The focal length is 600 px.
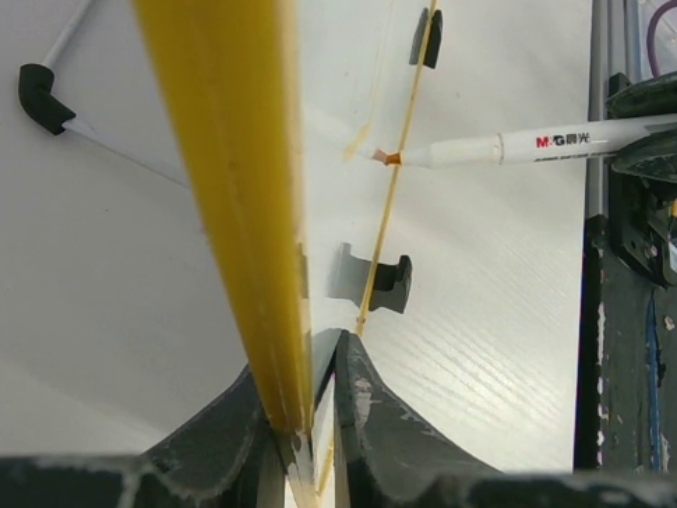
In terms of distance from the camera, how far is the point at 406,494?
40 mm

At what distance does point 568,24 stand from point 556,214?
0.714 feet

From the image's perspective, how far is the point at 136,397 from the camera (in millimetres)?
197

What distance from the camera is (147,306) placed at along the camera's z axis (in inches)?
8.28

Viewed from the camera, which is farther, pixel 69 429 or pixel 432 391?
pixel 432 391

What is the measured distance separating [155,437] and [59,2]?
166 mm

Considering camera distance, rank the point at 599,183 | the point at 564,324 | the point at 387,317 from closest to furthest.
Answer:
the point at 387,317, the point at 564,324, the point at 599,183

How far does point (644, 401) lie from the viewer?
403 mm

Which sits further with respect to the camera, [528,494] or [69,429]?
[69,429]

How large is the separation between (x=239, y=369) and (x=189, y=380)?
0.83 inches

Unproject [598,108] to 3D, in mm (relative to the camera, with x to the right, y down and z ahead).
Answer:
(214, -120, 508)

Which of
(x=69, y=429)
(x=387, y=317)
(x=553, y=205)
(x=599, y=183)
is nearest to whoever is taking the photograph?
(x=69, y=429)

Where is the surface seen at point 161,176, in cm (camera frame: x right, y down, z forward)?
(-6.9, -3.0, 23.1)

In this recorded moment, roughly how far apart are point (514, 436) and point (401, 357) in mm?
84

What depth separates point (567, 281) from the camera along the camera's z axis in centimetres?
39.8

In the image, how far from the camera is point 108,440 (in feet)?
0.61

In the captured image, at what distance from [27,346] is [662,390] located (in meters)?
0.41

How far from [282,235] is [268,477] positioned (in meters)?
0.04

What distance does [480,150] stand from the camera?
0.18m

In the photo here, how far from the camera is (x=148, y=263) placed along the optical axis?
21.6cm

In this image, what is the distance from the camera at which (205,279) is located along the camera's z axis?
0.751 ft

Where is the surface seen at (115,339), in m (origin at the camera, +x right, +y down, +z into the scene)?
(-0.075, 0.029, 0.199)

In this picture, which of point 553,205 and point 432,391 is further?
point 553,205
